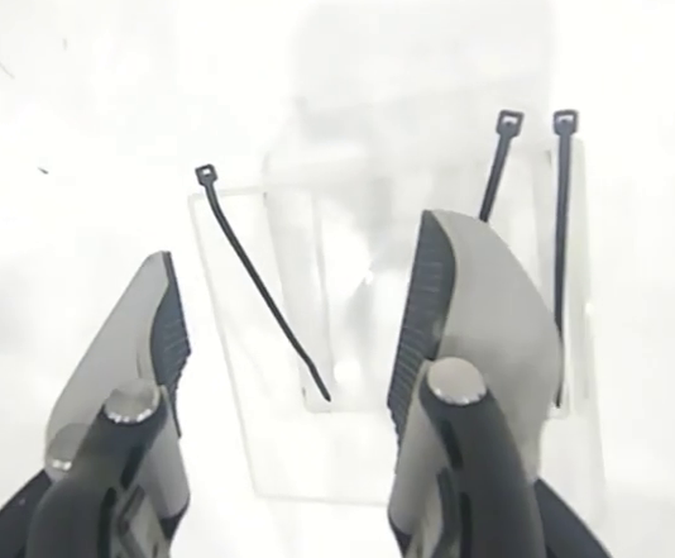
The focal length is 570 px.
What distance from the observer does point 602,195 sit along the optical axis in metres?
0.16

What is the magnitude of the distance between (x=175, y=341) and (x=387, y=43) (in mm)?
105

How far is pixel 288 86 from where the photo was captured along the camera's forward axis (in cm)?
16.9

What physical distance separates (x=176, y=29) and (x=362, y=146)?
0.07m

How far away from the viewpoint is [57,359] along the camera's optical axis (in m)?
0.23

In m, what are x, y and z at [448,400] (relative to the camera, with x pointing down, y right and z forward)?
(0.018, 0.016, 0.087)

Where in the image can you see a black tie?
(263, 289)

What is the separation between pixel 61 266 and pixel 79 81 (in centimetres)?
7.2

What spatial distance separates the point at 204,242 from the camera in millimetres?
194

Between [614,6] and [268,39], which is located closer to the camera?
[614,6]

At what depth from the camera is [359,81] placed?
6.46 inches

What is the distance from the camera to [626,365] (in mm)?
174

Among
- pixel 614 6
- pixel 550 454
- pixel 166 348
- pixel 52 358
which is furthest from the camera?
pixel 52 358

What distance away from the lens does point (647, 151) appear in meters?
0.15

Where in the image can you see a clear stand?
(301, 452)

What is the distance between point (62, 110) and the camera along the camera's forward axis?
0.19 metres

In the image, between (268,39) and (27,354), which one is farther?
(27,354)

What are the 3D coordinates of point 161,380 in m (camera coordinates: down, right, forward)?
(0.017, -0.031, 0.095)
